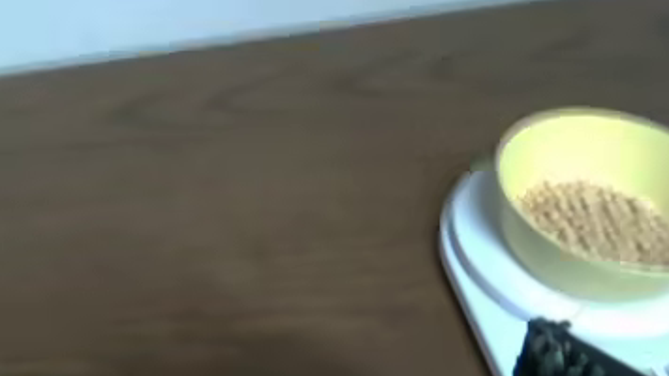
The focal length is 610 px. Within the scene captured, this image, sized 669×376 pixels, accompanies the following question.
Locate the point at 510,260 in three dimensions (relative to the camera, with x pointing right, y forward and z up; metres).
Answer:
(0.095, 0.361, -0.039)

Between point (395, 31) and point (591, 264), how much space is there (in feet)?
1.22

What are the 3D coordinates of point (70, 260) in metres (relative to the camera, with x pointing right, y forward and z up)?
(-0.174, 0.385, -0.048)

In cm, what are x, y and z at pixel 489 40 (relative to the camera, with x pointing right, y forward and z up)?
(14.6, 61.2, 14.3)

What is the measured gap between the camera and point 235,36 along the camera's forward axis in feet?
1.97

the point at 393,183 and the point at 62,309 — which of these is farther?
the point at 393,183

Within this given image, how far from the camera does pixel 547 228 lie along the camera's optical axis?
35.7 centimetres

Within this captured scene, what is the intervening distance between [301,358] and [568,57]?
39.9 cm

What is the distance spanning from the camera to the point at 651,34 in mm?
631

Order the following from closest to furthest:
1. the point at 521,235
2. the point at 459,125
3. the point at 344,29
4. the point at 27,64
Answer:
the point at 521,235 → the point at 459,125 → the point at 27,64 → the point at 344,29

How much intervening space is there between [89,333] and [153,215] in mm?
100

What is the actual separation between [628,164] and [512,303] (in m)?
0.11

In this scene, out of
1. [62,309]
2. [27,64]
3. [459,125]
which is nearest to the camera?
[62,309]

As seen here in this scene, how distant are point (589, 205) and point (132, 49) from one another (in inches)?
16.60

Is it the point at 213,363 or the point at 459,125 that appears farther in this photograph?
the point at 459,125

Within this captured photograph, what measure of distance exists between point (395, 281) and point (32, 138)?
31.3 cm

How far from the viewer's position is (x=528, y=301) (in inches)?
13.64

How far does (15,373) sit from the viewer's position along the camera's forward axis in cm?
32.5

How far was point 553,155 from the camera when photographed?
38.8 centimetres

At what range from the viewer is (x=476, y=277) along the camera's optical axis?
0.36 meters

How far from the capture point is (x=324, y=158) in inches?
18.57

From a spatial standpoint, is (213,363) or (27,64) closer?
(213,363)

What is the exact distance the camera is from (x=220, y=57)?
574mm
